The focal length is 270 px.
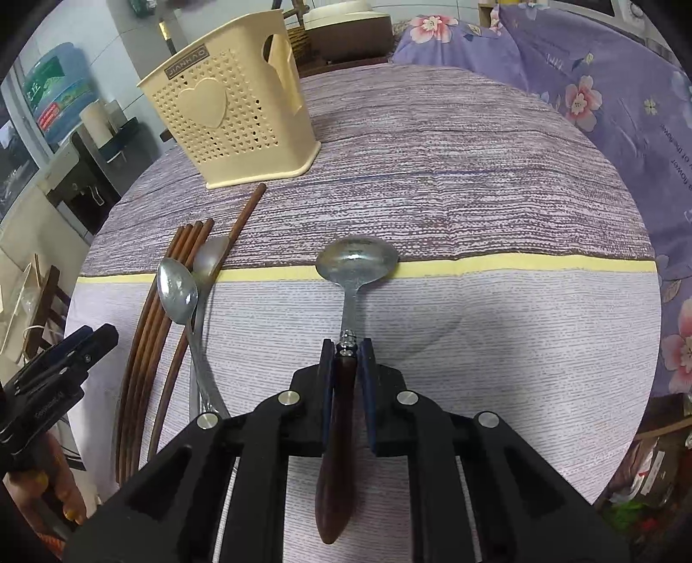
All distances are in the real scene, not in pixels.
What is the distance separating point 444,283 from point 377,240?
0.153ft

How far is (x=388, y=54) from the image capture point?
1.742 ft

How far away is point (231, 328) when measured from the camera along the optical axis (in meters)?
0.156

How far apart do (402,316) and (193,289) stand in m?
0.141

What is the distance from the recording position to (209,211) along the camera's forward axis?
0.782 feet

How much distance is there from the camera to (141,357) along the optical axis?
15.7 centimetres

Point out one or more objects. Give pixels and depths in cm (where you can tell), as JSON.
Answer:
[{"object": "purple flowered cover", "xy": [605, 86]}, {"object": "wooden-handled spoon", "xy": [357, 262], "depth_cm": 14.9}]

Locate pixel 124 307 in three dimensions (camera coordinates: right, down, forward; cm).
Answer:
(-22.2, 2.8, 19.6)

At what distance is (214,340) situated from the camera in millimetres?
154

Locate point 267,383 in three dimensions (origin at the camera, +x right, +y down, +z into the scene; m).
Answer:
(-0.043, 0.056, 0.131)

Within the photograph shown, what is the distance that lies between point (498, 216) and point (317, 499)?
0.192 metres

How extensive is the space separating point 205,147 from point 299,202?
0.412ft

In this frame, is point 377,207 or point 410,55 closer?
point 377,207

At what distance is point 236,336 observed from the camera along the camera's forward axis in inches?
5.98

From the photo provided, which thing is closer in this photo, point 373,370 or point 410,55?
point 373,370

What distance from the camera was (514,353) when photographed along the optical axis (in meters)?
0.109

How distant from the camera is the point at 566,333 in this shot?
103mm

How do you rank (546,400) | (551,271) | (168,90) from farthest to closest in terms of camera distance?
(168,90) → (551,271) → (546,400)
